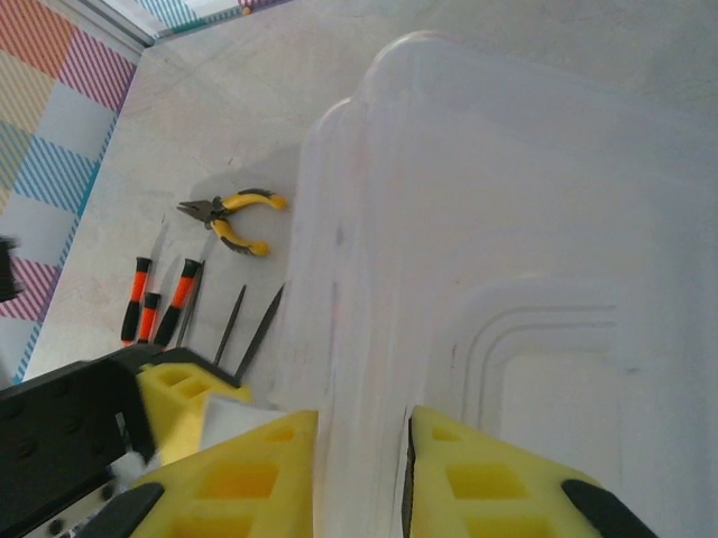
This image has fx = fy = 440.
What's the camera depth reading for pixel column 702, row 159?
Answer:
21.8 centimetres
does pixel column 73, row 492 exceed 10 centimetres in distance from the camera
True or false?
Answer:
True
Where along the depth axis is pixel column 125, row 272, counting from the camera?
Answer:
52.3 centimetres
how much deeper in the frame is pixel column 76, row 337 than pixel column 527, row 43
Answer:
25.4 centimetres
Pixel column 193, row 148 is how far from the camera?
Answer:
50.6 centimetres
